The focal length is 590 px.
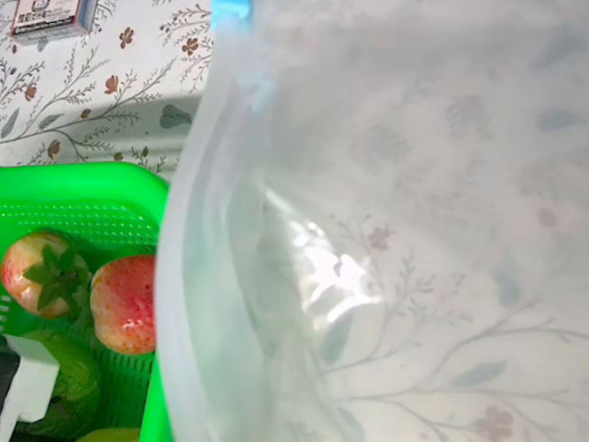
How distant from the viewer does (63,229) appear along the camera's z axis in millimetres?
401

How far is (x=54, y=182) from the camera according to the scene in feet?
1.117

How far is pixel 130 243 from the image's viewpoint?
388mm

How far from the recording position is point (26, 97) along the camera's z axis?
534 millimetres

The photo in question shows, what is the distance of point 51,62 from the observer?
528mm

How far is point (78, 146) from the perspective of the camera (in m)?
0.481

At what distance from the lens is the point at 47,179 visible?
13.53 inches

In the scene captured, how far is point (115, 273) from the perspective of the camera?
35.6 cm

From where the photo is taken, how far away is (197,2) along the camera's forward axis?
1.504ft
